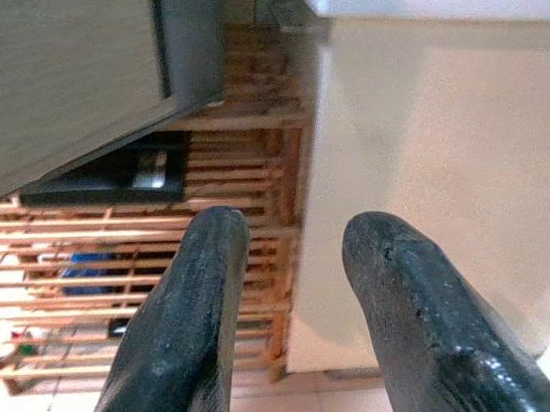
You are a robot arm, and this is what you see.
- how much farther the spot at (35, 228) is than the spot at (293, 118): 6.8 inches
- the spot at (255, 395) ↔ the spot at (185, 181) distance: 20.2 inches
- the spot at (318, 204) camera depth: 22.7 inches
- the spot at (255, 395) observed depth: 35.6 inches
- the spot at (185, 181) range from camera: 28.1 inches
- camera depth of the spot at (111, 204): 26.7 inches
